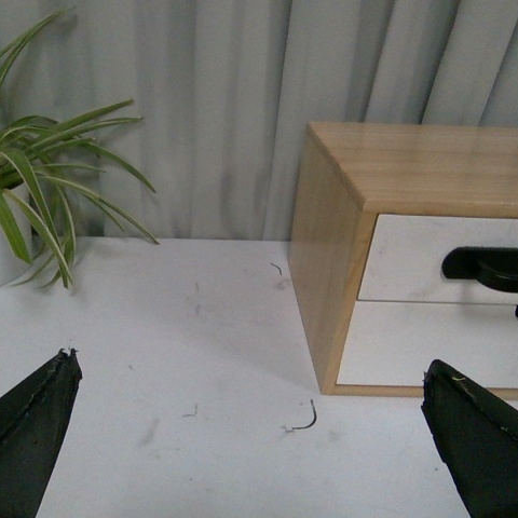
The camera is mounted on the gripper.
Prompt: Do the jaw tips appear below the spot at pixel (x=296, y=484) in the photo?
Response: no

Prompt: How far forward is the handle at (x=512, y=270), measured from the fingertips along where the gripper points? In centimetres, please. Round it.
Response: 21 cm

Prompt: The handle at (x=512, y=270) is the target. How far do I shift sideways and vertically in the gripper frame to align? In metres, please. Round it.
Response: 0.23 m to the right / 0.10 m down

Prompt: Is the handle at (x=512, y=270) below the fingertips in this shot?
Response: no

